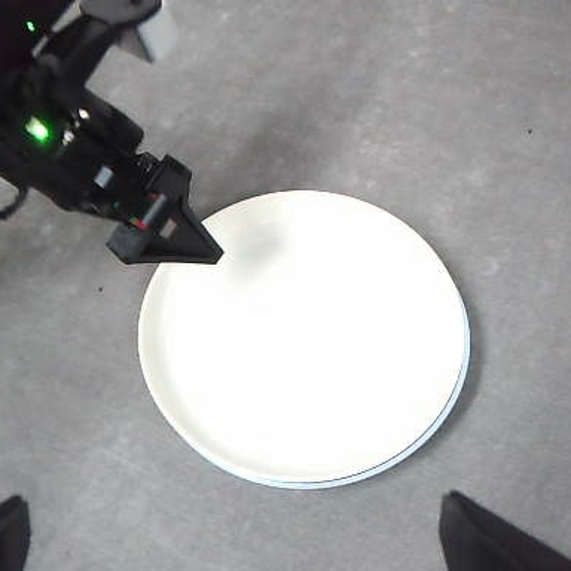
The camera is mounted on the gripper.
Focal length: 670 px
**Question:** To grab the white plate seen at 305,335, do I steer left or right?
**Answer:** Hmm, right.

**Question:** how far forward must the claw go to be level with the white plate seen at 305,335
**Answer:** The white plate seen at 305,335: 0.32 m.

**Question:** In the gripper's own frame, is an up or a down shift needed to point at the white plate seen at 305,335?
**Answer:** You'd move down.

